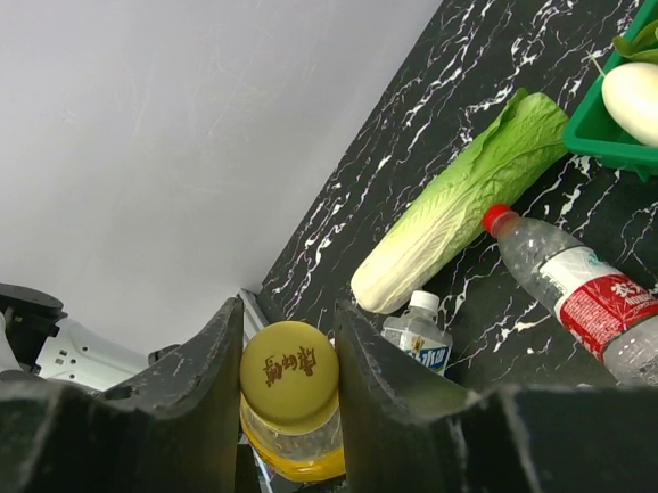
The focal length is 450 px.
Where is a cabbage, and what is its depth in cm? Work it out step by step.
Position in the image: (519, 146)
Endpoints: (432, 180), (482, 227)
Apparent size = √((482 − 432)² + (227 − 180)²) = 69 px
Real size ≈ 7.4 cm
Depth = focal length × real size ÷ apparent size = 450 × 7.4 ÷ 69 = 48.3 cm
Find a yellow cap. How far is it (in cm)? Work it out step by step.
Position in the image: (289, 366)
Endpoints: (289, 321), (289, 432)
Apparent size = 432 − 321 = 111 px
Real size ≈ 2.9 cm
Depth = focal length × real size ÷ apparent size = 450 × 2.9 ÷ 111 = 11.8 cm
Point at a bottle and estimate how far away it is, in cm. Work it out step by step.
Position in the image: (610, 314)
Endpoints: (554, 316), (605, 263)
Apparent size = √((605 − 554)² + (316 − 263)²) = 74 px
Real size ≈ 5.6 cm
Depth = focal length × real size ÷ apparent size = 450 × 5.6 ÷ 74 = 34.1 cm
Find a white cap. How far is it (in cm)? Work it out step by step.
Position in the image: (421, 300)
Endpoints: (411, 296), (437, 304)
Apparent size = √((437 − 411)² + (304 − 296)²) = 27 px
Real size ≈ 2.9 cm
Depth = focal length × real size ÷ apparent size = 450 × 2.9 ÷ 27 = 48.3 cm
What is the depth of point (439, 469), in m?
0.053
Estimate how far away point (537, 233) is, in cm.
40.0
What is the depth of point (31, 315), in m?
0.414
